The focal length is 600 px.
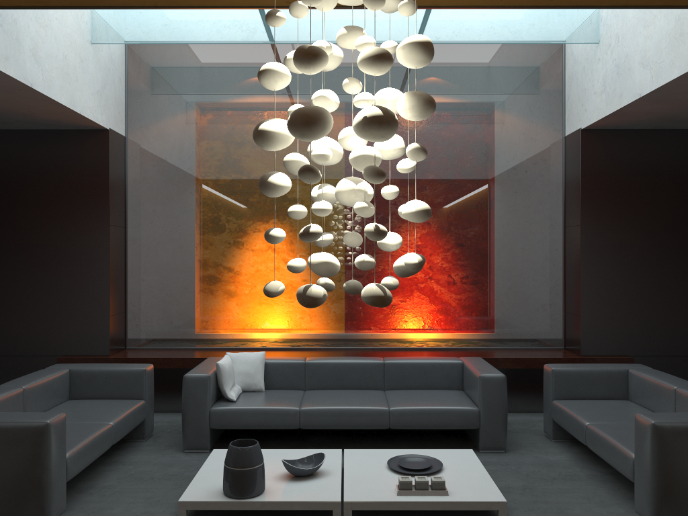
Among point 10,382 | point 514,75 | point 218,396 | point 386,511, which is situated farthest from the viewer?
point 514,75

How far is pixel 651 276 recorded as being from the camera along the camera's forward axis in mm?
6284

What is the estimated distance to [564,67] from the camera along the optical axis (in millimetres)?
6757

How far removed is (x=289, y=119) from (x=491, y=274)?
17.0 ft

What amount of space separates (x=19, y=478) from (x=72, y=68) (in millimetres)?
3652

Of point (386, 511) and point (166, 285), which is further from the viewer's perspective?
point (166, 285)

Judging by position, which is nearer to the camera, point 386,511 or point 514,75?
point 386,511

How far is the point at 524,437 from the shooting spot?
5454 millimetres

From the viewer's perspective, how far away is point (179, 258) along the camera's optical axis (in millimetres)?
6772

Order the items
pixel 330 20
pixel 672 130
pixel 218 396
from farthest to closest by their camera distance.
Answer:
pixel 672 130 → pixel 330 20 → pixel 218 396

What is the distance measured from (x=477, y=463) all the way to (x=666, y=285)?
3.35 meters

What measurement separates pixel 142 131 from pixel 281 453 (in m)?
4.11

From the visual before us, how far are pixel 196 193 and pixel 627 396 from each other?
4.86 meters

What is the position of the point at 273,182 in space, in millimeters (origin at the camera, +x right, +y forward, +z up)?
(-252, 2116, 268)

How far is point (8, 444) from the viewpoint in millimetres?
3550

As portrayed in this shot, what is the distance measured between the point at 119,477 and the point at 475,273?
419 centimetres

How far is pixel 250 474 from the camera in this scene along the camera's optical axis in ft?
12.1

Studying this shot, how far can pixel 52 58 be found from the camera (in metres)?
5.09

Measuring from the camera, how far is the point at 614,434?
4.22 meters

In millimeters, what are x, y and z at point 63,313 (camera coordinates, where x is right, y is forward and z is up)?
(-2963, 6293, -585)

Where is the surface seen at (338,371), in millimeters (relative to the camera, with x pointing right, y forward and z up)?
(-54, 5674, -1085)

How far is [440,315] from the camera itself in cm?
677

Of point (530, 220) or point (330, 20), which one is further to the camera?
point (530, 220)
